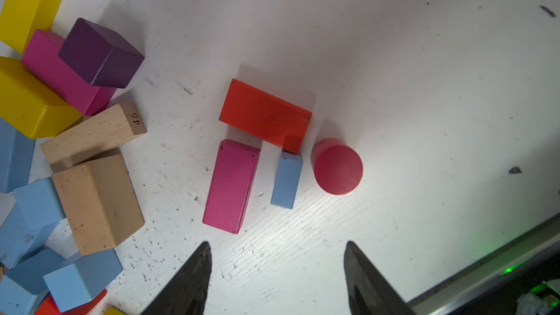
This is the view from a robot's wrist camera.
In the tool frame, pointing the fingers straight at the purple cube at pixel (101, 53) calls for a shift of 114 mm left and 70 mm up.
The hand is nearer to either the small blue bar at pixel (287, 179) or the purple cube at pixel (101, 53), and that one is the small blue bar.
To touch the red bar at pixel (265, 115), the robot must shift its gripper 10 mm left, 34 mm up and 70 mm forward.
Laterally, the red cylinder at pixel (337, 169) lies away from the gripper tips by 35 mm right.
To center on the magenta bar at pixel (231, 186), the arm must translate left.
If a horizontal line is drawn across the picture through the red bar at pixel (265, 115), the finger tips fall below it.
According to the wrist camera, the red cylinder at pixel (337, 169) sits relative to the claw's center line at 12 mm up.
